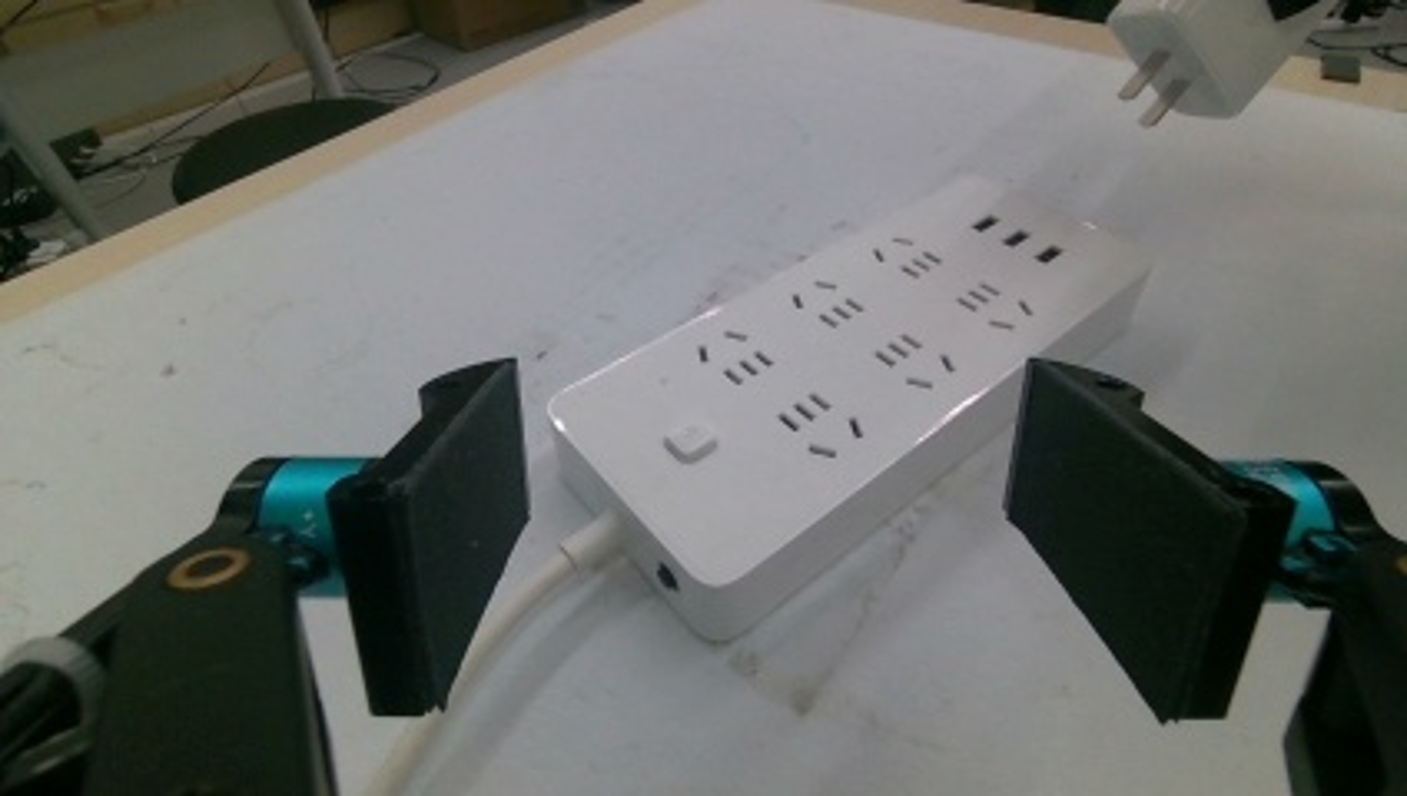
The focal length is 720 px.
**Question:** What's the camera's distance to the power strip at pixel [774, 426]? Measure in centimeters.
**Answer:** Approximately 21.2 centimeters

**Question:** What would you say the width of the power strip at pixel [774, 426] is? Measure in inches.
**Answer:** Approximately 3.5 inches

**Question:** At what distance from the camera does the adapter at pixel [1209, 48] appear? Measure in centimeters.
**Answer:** Approximately 20.5 centimeters

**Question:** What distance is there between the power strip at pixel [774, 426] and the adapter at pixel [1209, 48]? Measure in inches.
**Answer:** Approximately 6.5 inches

